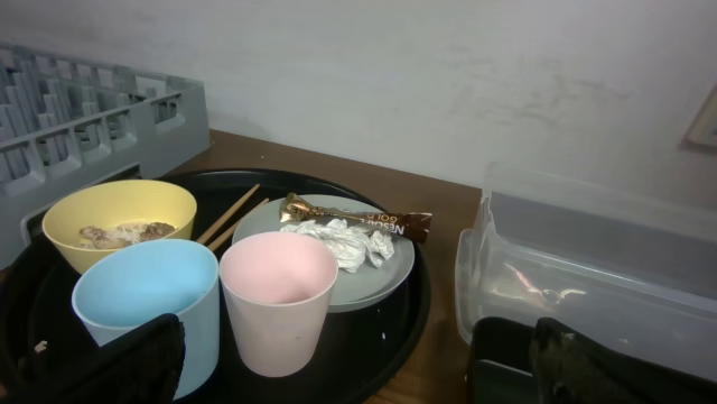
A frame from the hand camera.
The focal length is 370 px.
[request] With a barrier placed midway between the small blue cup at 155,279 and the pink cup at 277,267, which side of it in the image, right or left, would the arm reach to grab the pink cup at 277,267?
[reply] right
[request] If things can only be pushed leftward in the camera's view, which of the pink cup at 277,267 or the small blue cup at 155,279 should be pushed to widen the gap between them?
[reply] the small blue cup
